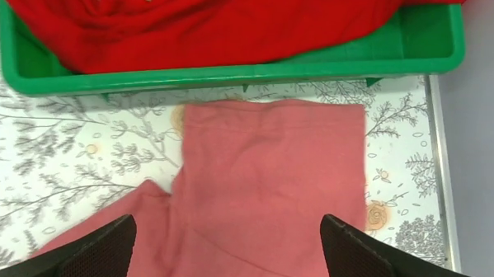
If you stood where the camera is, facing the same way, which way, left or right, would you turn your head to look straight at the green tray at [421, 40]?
right
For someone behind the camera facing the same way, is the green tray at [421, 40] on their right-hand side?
yes
